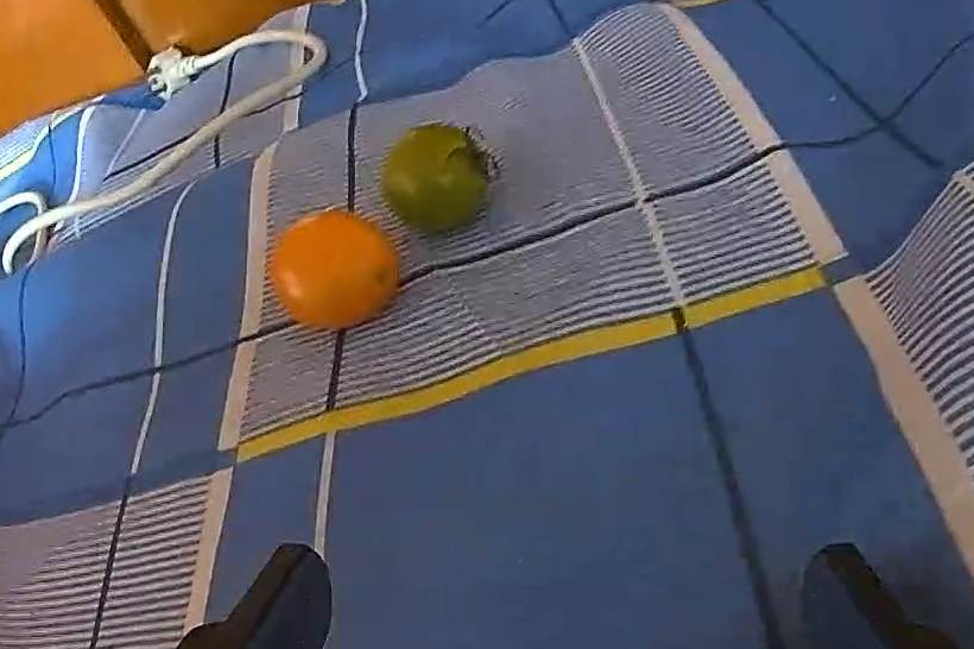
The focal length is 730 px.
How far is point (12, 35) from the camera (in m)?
0.356
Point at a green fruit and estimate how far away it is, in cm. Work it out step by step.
Location: (438, 170)
Endpoints: (418, 230), (453, 126)
Size in pixels = √((453 − 418)² + (230 − 126)²) = 110 px
Physical size ≈ 3.3 cm
Depth = focal length × physical size / size in pixels = 730 × 3.3 / 110 = 21.9 cm
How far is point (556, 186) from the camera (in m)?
0.221
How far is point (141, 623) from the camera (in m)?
0.160
